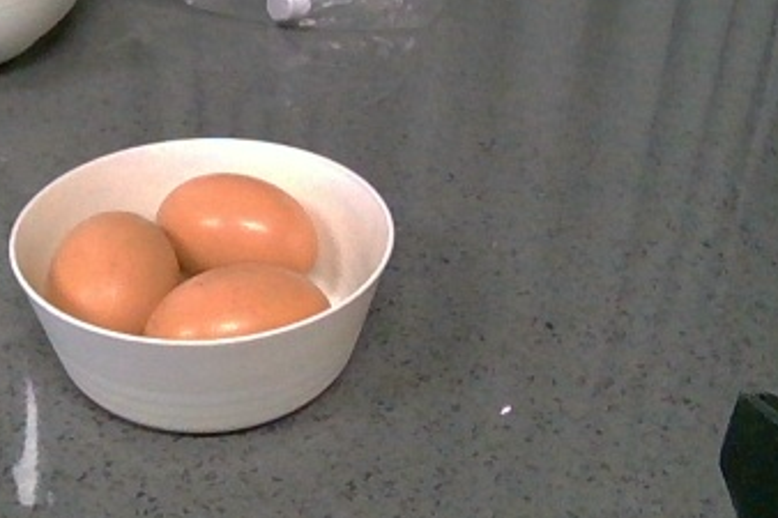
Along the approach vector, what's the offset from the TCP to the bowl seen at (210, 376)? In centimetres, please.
~11.7 cm
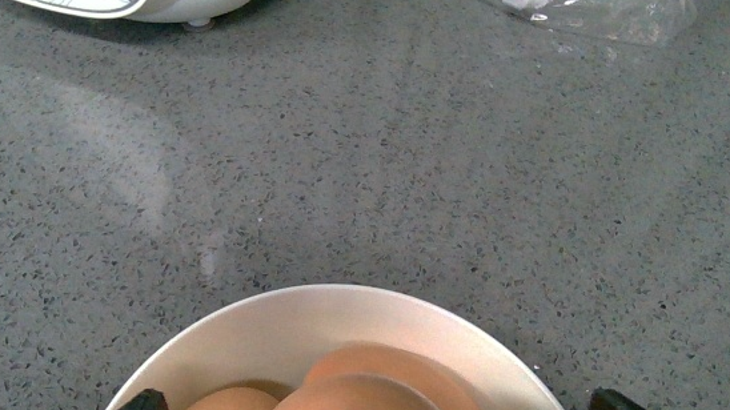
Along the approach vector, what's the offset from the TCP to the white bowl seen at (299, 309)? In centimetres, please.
~4.5 cm
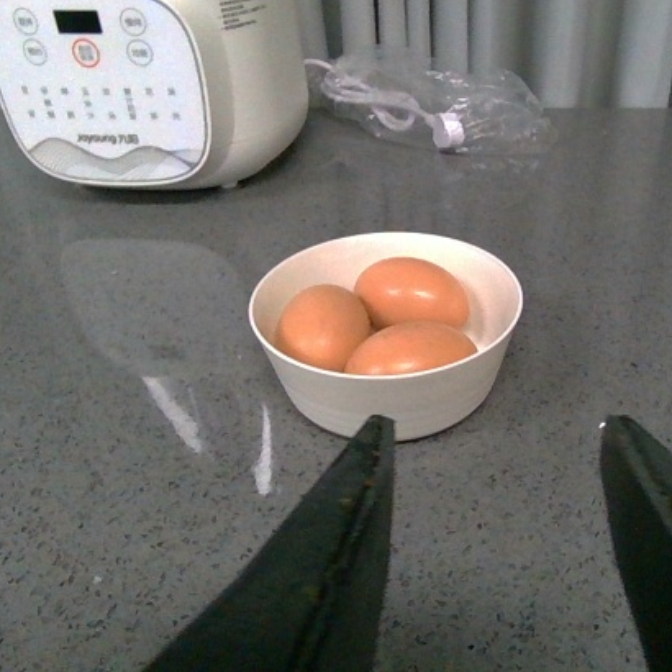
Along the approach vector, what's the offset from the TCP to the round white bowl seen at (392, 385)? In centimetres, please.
~11.5 cm
